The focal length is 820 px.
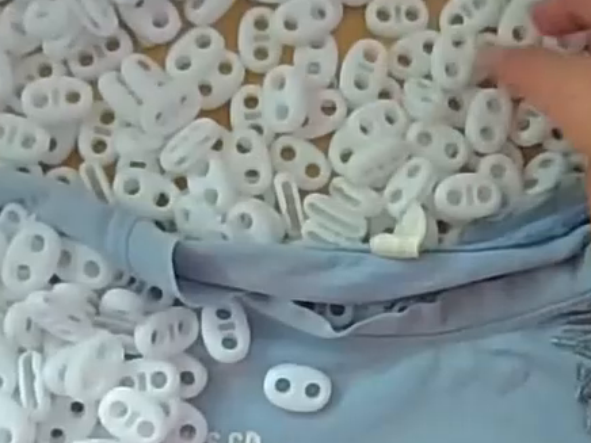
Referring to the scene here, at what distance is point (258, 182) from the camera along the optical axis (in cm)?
27.8

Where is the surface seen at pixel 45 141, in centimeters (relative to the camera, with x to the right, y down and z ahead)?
(-8.2, -2.6, 27.5)

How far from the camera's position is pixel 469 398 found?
285mm

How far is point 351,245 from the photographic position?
27.2cm

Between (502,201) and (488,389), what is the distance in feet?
0.218

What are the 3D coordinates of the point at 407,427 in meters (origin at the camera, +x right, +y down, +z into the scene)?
(0.039, 0.072, 0.283)

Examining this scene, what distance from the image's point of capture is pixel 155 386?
266mm

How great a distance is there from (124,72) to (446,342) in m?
0.144

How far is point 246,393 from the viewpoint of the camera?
27.9cm

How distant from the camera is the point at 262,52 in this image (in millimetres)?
290

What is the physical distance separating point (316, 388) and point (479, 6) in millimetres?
146

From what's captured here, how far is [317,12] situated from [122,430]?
0.502 feet

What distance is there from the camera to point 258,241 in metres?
0.264

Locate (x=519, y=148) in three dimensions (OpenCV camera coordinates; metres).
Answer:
(0.080, -0.026, 0.291)

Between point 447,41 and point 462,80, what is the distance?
0.015 m

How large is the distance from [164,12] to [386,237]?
107mm

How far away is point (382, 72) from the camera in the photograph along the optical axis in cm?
28.5

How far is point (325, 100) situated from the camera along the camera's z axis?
28.8 cm
